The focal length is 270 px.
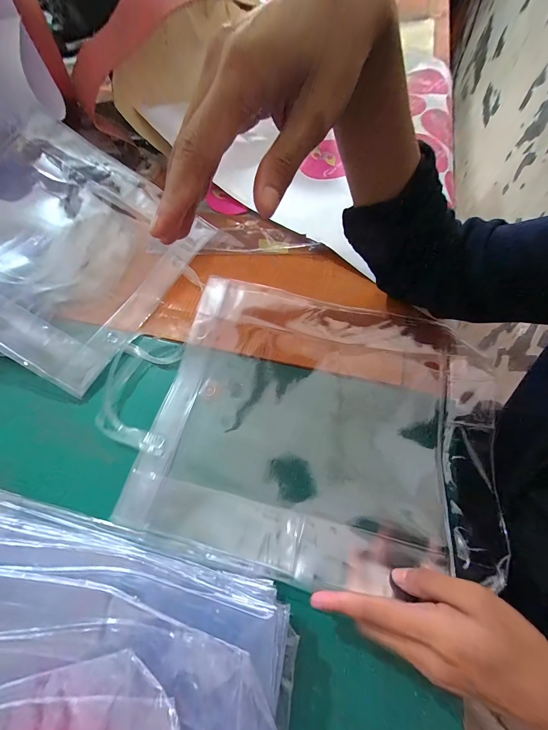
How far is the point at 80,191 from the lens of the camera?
1.136 feet

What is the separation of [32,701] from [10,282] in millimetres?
378

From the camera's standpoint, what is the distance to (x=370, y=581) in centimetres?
20.5

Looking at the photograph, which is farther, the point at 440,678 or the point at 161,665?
the point at 161,665

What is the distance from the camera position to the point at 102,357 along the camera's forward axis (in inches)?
12.28

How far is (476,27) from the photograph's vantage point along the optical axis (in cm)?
116.3

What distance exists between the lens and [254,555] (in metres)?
0.22

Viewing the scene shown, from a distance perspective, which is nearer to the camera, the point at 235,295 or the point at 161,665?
the point at 161,665

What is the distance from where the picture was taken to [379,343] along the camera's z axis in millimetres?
301

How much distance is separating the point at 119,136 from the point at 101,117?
0.03 m

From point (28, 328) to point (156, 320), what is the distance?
131mm

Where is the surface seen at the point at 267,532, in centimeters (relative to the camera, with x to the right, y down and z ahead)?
(-0.6, 14.5, 23.2)

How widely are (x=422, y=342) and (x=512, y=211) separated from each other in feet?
3.31

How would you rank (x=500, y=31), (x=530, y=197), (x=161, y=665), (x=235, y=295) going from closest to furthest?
(x=161, y=665) < (x=235, y=295) < (x=530, y=197) < (x=500, y=31)

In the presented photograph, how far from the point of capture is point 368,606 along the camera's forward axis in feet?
0.58

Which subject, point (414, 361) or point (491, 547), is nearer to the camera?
point (491, 547)

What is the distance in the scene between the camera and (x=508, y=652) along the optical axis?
0.15 m

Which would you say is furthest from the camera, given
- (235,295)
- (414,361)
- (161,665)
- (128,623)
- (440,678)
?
(235,295)

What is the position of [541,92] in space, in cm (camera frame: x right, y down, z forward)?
(80.8, -82.4, 80.8)

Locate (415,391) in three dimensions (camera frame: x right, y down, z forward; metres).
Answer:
(0.148, 0.027, 0.279)

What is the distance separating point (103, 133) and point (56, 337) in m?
0.35

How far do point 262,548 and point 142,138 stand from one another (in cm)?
60.1

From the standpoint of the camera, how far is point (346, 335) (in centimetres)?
31.1
